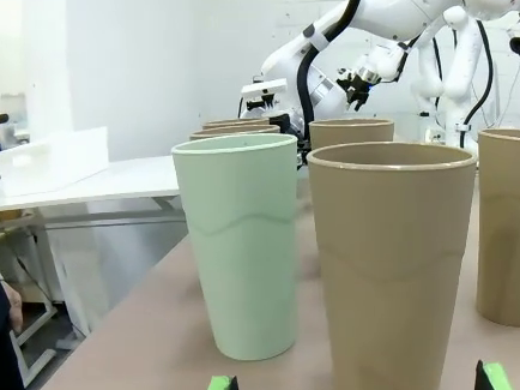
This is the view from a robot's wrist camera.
If the image were rotated by 180 degrees, would the mint green cup at (237, 180) lie to the left or right of the tan cup at (392, 202)? Format: JSON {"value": "right"}
Which way would you flick the mint green cup at (237, 180), left or right from the camera's view, to shrink its gap to the brown cylinder at (328, 132)? Format: JSON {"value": "right"}
Once the picture is rotated 180 degrees, which would have the larger top-origin y pixel value, the tan cup at (392, 202) or the brown cylinder at (328, 132)? Format: JSON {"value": "the brown cylinder"}
Compared with the brown cylinder at (328, 132), does the mint green cup at (237, 180) need the focus ring turned more toward infinity? Format: JSON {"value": "no"}
Suppose the robot wants the tan cup at (392, 202) to leave its view as fast as possible. Should it rotate the camera left or right? Format: JSON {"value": "left"}
If the mint green cup at (237, 180) gets picked up only if it is not farther from the camera than the brown cylinder at (328, 132), does the mint green cup at (237, 180) get picked up? Format: JSON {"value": "yes"}
